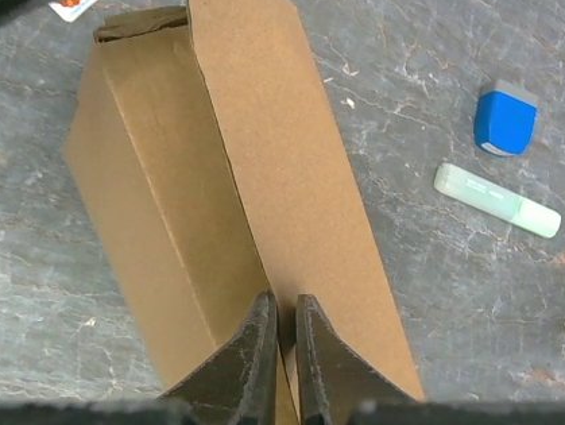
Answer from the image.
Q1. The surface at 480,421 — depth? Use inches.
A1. 1.3 in.

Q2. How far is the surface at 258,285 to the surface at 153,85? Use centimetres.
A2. 6.7 cm.

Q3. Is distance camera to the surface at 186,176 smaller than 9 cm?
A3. No.

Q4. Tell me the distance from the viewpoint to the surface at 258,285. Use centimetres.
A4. 16.2 cm.

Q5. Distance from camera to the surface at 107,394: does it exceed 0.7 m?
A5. No.

